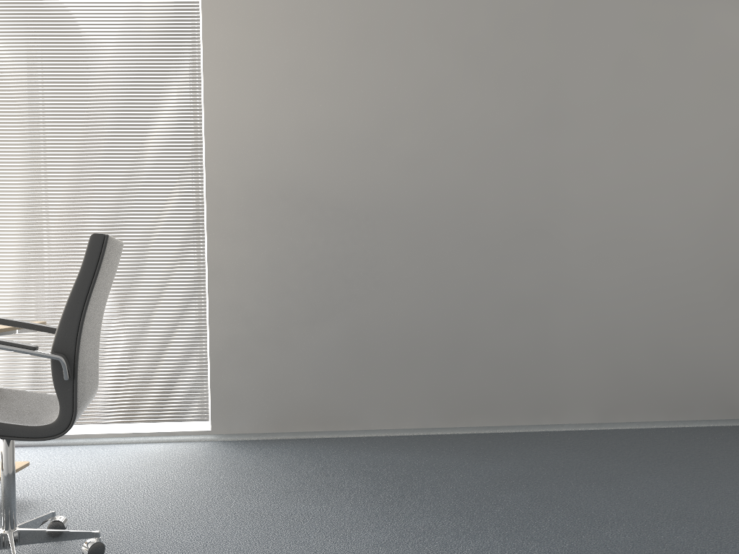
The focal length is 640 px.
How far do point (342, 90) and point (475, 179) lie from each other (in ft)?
2.92

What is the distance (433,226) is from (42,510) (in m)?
2.29

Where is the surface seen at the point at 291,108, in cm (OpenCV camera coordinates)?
(-43, -93, 353)

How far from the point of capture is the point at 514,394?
3.60 m

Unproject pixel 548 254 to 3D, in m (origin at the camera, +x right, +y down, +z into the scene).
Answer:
(1.01, -0.12, 3.60)

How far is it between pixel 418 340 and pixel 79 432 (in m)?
1.95

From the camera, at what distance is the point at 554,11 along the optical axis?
11.8 feet

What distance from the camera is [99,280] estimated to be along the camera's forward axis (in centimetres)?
195

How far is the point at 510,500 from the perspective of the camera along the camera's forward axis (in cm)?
252

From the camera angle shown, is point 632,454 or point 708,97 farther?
point 708,97

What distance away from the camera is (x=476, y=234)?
11.8ft

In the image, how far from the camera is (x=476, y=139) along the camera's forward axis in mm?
3575

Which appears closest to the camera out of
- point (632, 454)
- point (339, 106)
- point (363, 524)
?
point (363, 524)

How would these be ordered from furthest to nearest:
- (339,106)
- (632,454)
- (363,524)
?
(339,106)
(632,454)
(363,524)

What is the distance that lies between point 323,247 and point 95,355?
156cm

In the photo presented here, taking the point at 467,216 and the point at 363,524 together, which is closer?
the point at 363,524

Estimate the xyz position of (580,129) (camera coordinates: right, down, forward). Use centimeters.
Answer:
(119, -83, 360)

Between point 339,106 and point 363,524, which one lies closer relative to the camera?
point 363,524

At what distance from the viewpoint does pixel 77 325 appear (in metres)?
1.86

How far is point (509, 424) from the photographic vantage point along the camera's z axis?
3.60 meters

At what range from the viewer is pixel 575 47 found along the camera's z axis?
3590 millimetres

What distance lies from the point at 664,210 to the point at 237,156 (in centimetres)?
242

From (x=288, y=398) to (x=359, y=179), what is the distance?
1.28m
